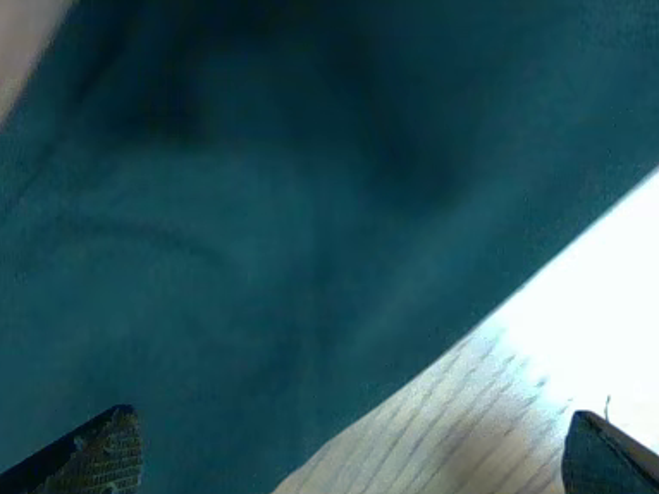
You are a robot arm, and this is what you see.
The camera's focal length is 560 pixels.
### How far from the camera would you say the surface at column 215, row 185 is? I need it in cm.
15.4 cm

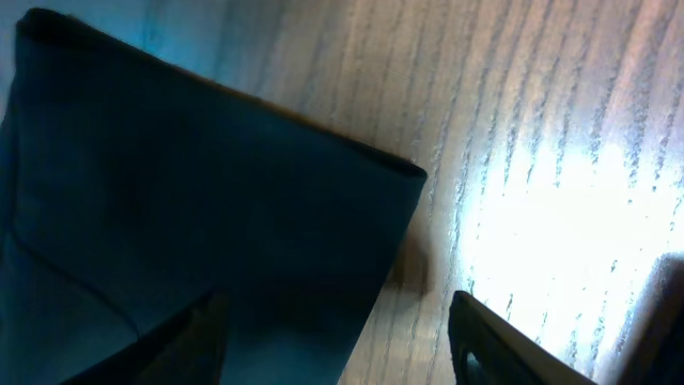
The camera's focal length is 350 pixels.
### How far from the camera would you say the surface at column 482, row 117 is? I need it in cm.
9.4 cm

